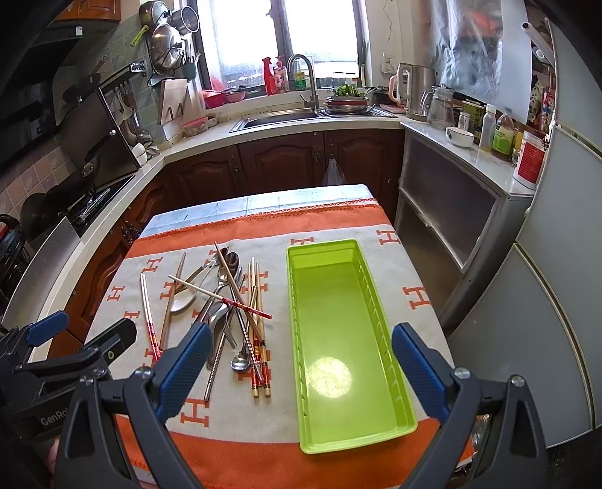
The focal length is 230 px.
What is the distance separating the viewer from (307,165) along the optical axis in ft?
3.161

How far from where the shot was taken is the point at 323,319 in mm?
324

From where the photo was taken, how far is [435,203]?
74.1cm

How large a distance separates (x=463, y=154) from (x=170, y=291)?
853mm

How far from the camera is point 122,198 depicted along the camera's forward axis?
1.845 ft

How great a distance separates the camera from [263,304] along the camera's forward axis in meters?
0.356

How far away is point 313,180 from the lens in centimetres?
101.8

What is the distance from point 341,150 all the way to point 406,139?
0.993 feet

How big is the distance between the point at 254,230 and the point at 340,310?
26.8 centimetres

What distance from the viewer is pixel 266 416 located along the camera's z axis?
9.09 inches

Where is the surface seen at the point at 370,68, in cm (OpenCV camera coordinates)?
(43.5, -121.6, 103.9)

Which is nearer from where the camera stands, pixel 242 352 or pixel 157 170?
pixel 242 352

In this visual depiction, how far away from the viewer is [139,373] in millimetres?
67

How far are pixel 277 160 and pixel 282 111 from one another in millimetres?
552

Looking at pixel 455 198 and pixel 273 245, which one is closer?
pixel 273 245

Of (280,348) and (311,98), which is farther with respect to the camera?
(311,98)

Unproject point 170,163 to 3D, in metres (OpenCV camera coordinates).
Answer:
(-0.592, -0.433, 0.847)

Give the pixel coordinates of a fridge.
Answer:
(557, 301)
